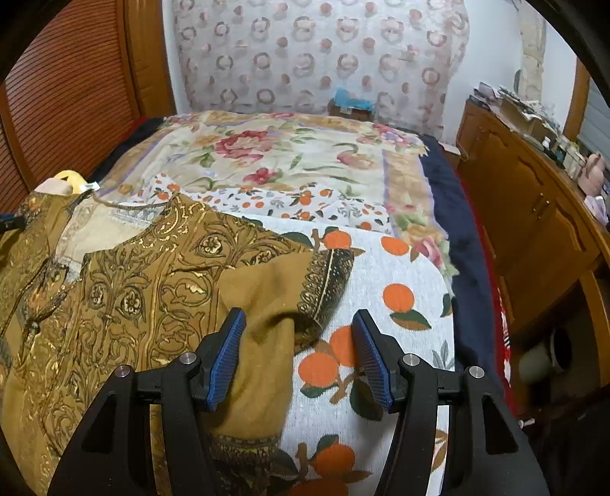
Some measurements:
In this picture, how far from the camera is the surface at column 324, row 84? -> approx. 1416 millimeters
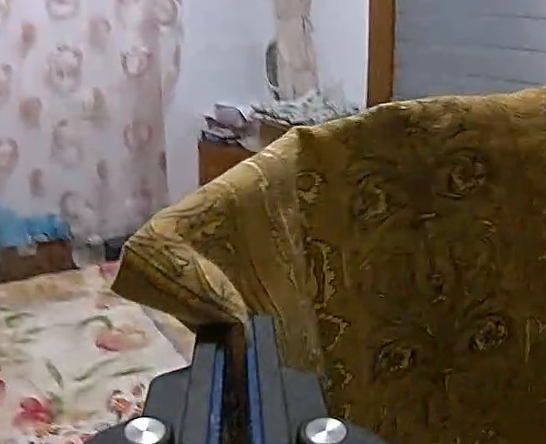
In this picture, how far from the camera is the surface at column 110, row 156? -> approx. 2181 millimeters
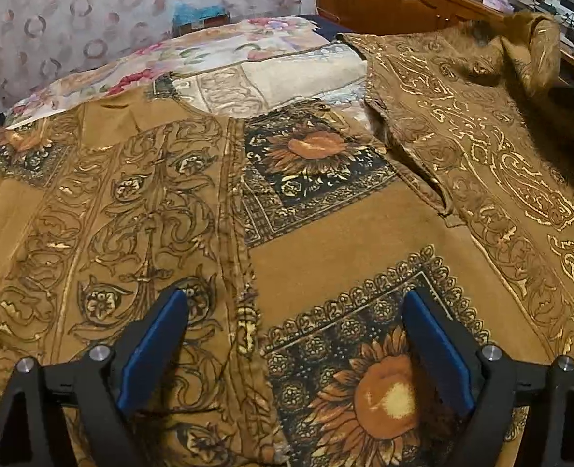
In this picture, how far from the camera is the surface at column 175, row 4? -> approx. 1316 millimeters
